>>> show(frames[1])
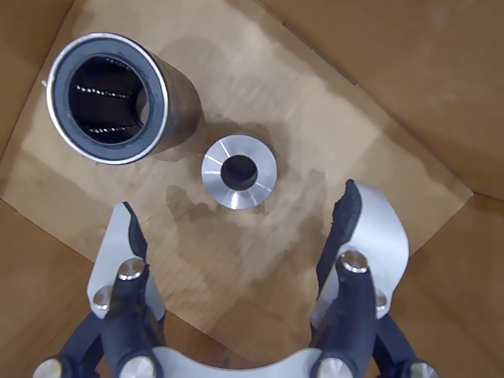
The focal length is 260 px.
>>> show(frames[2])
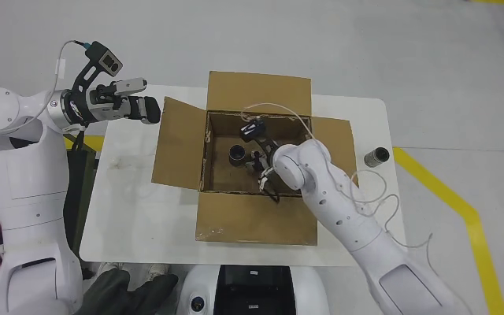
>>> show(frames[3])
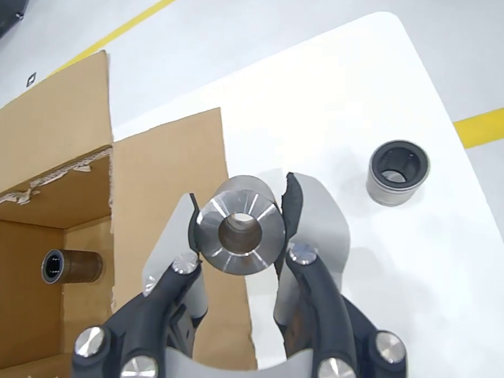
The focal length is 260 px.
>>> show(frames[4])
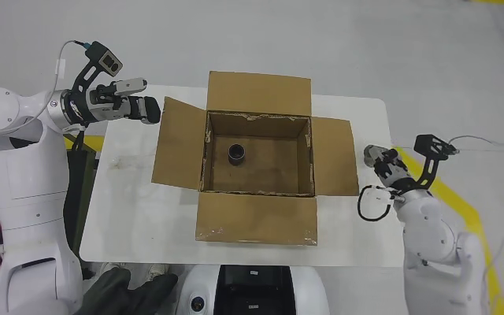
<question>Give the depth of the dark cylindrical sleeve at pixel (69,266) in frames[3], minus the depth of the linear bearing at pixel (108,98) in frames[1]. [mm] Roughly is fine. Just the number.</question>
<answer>245</answer>
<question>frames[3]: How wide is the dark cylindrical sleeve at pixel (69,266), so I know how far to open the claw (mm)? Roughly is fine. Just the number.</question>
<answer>49</answer>
